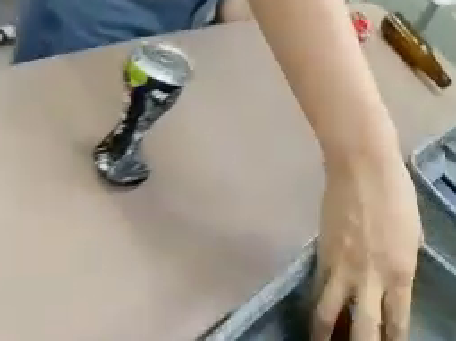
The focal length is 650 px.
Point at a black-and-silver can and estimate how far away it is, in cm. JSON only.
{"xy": [156, 72], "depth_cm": 49.6}
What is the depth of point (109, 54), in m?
0.710
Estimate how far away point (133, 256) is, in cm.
52.5
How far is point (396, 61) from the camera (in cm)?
112.9
